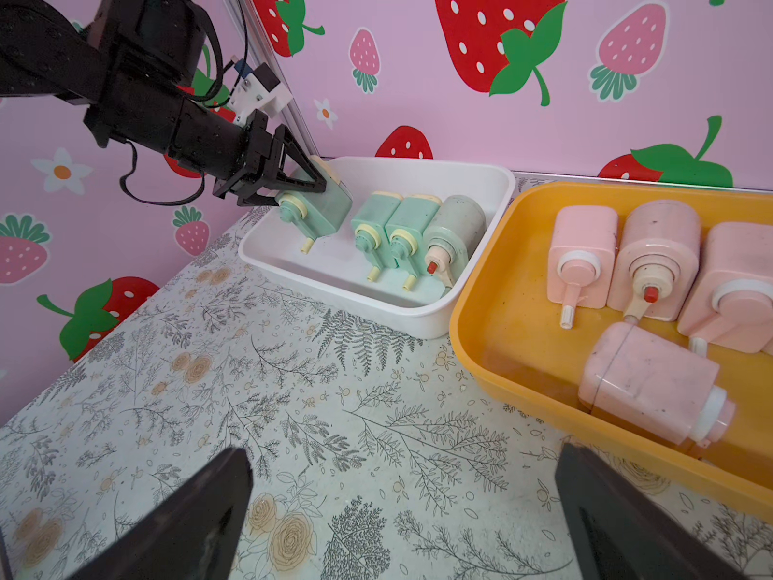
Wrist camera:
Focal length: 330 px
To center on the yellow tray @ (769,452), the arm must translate right.
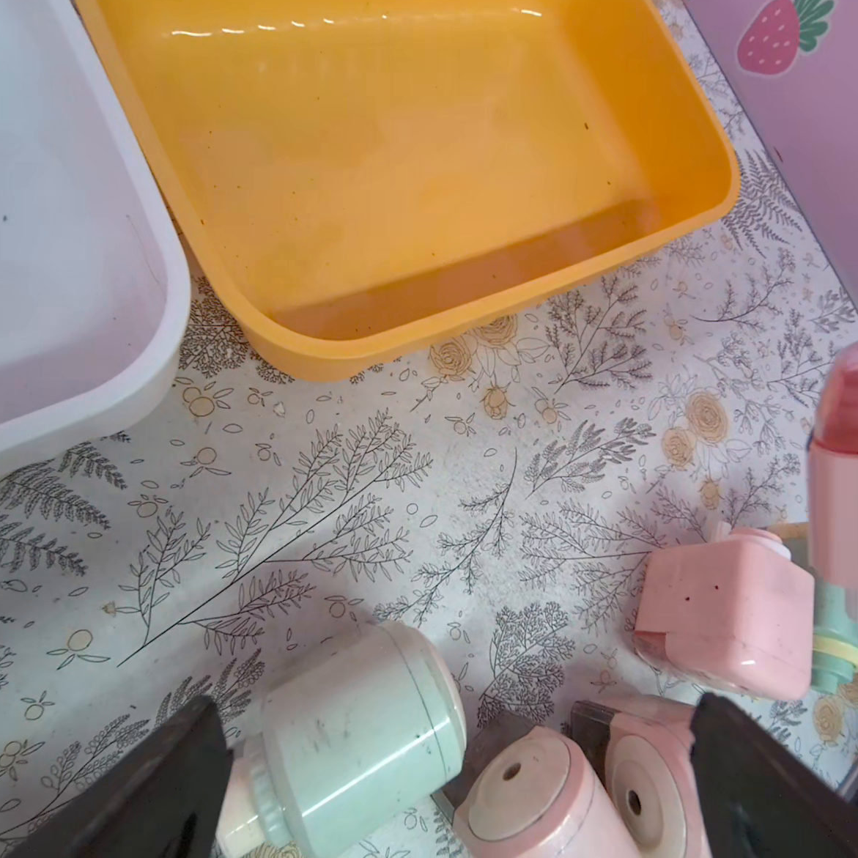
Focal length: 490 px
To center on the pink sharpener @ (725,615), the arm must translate right.
